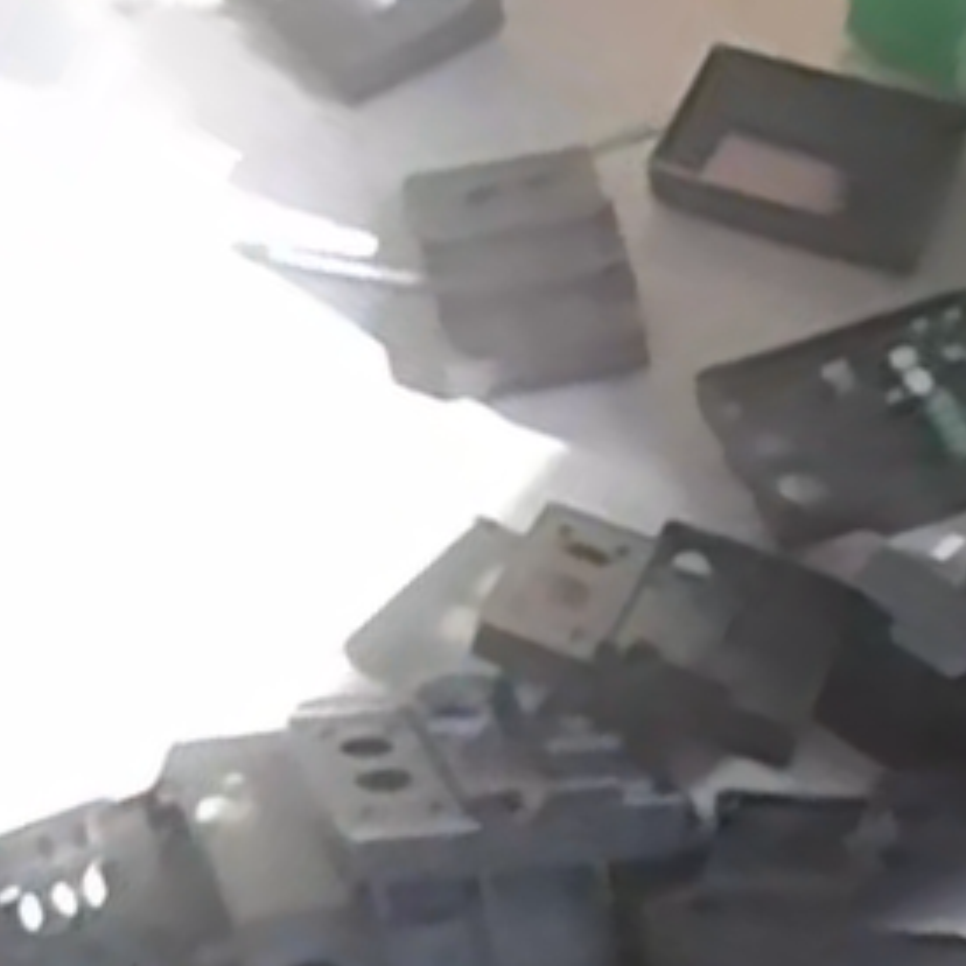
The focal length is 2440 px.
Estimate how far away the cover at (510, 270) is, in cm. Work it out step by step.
Edge pixels: (501, 158), (552, 389)
Real size ~ 10.2 cm
Size in pixels = sqrt((552 - 501)**2 + (389 - 158)**2) = 237 px
Distance = focal length * real size / size in pixels = 2440 * 10.2 / 237 = 105.0 cm
